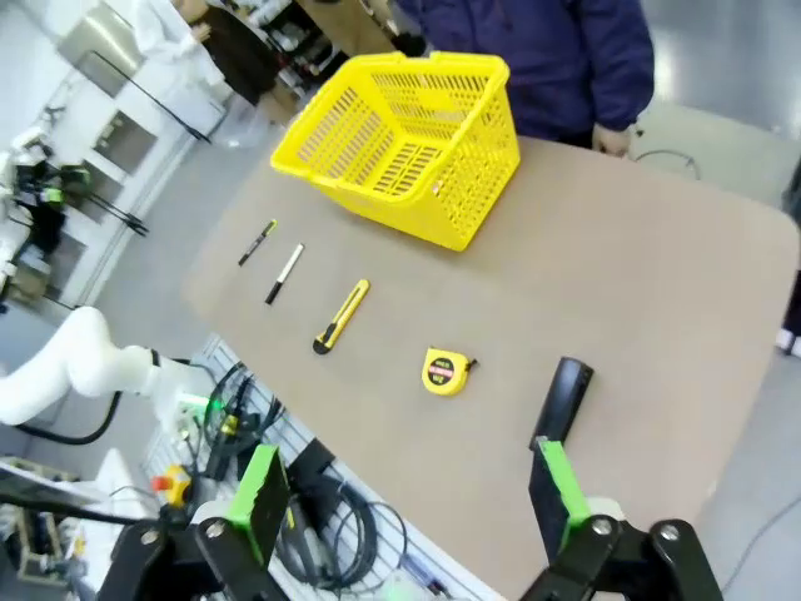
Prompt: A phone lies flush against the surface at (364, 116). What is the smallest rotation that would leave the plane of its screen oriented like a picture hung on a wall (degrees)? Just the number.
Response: 6

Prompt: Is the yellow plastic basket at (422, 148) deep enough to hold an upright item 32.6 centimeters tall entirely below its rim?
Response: Nope.

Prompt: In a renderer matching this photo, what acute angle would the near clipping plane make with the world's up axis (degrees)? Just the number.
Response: 50

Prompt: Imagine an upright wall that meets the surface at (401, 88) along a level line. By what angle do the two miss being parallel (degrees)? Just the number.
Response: 8

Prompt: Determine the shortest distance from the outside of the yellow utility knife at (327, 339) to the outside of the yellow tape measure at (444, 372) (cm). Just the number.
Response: 17.6

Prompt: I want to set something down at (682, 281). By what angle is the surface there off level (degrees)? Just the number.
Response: 0

